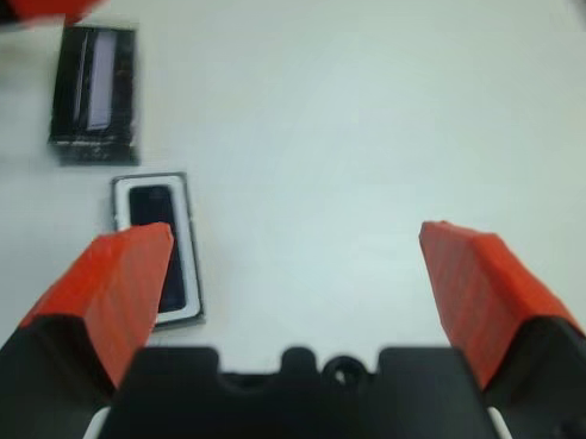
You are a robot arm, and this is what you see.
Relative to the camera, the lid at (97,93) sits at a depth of 27 cm.
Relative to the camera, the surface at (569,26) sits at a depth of 55 cm.
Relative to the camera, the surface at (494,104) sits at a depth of 42 cm.
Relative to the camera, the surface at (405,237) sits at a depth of 31 cm.
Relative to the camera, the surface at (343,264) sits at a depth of 28 cm.
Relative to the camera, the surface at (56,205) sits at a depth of 25 cm.
